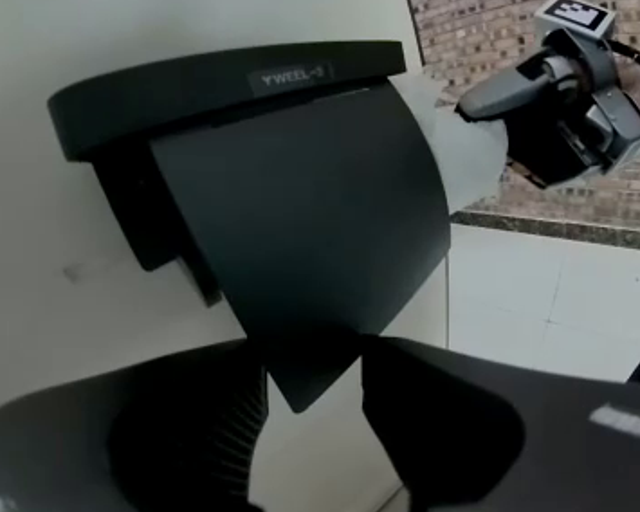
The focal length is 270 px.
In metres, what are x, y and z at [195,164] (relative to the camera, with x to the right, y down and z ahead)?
(-0.032, -0.023, 0.063)

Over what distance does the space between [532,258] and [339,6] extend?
218.1cm

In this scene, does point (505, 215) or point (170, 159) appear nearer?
point (170, 159)

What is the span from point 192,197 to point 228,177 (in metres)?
0.01

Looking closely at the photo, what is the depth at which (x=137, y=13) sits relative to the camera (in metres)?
0.11

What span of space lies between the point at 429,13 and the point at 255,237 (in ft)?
7.00

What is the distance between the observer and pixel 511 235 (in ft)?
6.65

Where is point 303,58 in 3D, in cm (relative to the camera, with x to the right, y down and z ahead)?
(-0.5, -6.4, 7.3)

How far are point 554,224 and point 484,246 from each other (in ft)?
1.91

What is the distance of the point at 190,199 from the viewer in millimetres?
63

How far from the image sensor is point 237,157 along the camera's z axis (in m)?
0.07

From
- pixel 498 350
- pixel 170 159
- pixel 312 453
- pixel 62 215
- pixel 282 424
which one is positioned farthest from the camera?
pixel 498 350

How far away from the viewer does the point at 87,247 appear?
13.8cm

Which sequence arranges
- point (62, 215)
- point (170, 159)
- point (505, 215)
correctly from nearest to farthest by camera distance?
1. point (170, 159)
2. point (62, 215)
3. point (505, 215)

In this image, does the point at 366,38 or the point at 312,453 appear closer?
the point at 366,38

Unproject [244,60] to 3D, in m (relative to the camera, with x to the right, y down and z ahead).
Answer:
(-0.021, -0.054, 0.061)

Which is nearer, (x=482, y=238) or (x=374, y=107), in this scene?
(x=374, y=107)

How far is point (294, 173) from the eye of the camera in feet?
0.29

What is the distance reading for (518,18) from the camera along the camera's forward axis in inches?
40.46

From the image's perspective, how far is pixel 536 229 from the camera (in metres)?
1.82

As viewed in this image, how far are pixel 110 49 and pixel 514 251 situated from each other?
7.865 ft

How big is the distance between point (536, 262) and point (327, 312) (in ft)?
7.24

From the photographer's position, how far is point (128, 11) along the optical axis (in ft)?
0.35
